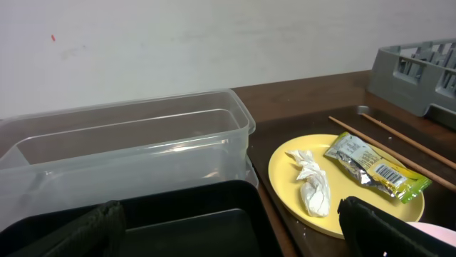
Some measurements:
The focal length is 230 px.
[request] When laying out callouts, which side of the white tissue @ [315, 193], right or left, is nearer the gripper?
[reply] left
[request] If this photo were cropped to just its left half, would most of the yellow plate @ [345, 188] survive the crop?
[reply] no
